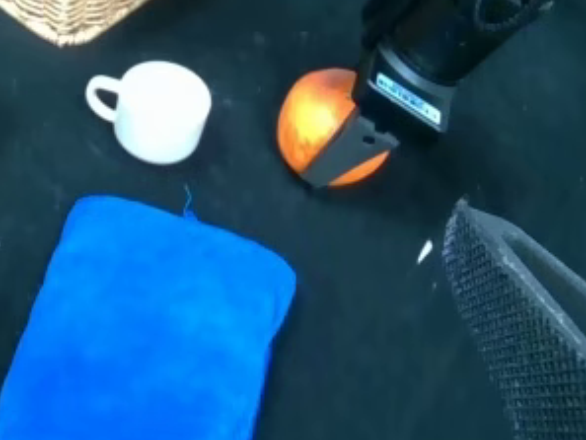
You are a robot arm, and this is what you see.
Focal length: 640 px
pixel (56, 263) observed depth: 307 mm
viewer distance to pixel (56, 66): 414 mm
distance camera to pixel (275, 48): 500 mm
